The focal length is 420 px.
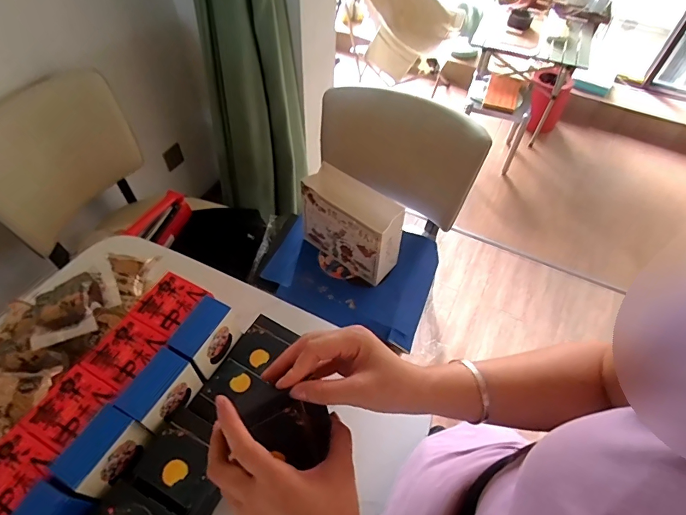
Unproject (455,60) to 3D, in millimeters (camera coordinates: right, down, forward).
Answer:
(648, -1133, 2419)

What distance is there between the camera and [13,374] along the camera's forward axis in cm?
62.2

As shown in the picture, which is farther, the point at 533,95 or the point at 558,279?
the point at 533,95

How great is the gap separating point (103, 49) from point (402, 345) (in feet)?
4.170

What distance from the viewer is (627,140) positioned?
6.779 ft

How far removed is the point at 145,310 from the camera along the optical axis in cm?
59.7

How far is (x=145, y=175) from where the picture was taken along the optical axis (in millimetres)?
1577

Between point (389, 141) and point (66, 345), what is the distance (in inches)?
32.66

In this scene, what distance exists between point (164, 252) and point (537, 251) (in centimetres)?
155.4

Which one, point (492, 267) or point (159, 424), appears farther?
point (492, 267)

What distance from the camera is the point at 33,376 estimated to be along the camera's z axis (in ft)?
2.031

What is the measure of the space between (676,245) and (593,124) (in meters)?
0.866

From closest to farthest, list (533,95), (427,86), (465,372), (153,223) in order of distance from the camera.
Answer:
(465,372) < (153,223) < (533,95) < (427,86)

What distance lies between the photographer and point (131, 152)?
127.1cm

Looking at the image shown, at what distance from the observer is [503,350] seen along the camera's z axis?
153.5cm

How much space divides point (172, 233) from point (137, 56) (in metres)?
0.625

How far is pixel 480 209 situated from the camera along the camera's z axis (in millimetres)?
1890

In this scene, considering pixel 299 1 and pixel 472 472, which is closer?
pixel 472 472

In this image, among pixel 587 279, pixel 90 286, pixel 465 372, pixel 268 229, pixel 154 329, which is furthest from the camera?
pixel 587 279

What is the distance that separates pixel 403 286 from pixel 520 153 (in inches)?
55.28

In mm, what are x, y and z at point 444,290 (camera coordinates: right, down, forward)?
(397, 130, 1645)

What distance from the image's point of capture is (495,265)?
5.693 feet

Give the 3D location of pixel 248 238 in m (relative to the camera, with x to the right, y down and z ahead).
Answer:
(-0.282, -0.058, 1.253)
